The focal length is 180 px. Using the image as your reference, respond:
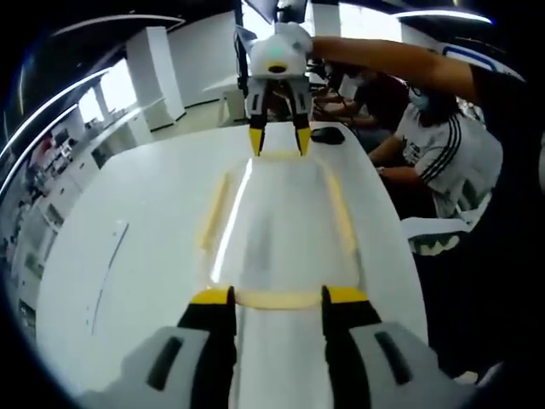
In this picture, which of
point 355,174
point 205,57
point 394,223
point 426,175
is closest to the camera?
point 394,223

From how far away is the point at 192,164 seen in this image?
17.44 inches

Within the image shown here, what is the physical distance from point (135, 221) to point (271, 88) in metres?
0.392

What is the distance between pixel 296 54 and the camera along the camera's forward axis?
0.170 m

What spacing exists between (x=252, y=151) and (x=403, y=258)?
412 millimetres

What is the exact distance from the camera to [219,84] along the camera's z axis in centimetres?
172.9

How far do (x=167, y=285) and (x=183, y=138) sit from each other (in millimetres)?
557

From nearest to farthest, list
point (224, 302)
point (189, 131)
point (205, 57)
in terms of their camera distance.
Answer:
point (224, 302), point (189, 131), point (205, 57)

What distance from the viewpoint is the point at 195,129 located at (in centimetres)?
269.0

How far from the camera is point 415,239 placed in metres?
0.328

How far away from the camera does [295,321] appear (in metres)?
0.182

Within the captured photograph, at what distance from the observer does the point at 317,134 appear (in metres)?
0.457

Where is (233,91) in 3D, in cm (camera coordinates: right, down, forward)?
(-61.0, -163.9, 220.0)

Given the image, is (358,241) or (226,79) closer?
(358,241)

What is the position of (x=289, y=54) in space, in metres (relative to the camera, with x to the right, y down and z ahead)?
(0.017, -0.187, 0.167)

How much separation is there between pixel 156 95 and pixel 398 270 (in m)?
4.501

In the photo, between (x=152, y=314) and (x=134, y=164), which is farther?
(x=134, y=164)

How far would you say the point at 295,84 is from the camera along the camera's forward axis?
0.726 ft

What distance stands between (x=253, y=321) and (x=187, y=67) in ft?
16.852

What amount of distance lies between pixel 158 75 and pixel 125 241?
4148 millimetres

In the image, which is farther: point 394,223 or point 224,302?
point 394,223

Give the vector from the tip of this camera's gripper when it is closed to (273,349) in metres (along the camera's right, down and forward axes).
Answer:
(0.001, 0.121, 0.034)

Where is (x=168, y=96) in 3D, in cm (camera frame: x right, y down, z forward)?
(-240.1, -239.3, 293.9)

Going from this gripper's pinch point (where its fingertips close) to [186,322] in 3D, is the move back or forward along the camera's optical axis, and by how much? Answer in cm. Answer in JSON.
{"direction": "back", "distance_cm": 6.1}

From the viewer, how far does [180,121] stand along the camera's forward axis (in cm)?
331.1

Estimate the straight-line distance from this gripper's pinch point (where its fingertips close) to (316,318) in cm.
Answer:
11.8

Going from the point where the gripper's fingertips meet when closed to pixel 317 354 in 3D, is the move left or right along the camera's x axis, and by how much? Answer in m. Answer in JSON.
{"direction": "right", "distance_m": 0.051}
